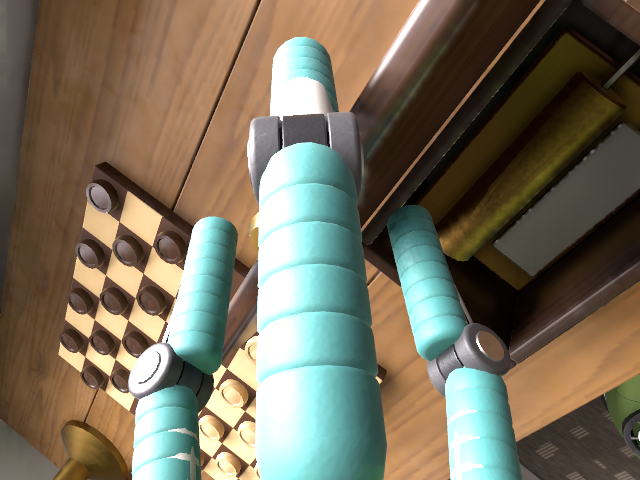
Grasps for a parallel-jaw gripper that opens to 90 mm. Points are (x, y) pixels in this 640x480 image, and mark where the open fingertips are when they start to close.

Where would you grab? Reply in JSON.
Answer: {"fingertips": [[154, 221], [187, 272]]}

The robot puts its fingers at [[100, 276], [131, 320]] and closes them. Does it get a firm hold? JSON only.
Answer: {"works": true}

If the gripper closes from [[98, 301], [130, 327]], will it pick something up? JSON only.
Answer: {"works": false, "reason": "misses"}

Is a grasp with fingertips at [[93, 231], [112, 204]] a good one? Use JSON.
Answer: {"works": false, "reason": "misses"}

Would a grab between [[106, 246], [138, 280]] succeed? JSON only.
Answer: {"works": false, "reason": "slips"}

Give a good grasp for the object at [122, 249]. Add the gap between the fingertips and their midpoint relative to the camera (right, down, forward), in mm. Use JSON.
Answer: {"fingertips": [[114, 224], [145, 273]], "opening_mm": 51, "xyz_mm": [-171, 9, 437]}

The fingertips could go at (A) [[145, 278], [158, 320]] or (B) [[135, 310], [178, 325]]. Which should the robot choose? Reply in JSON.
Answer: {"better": "A", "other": "slips"}

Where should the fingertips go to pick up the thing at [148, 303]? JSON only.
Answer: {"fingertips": [[136, 278], [168, 322]]}

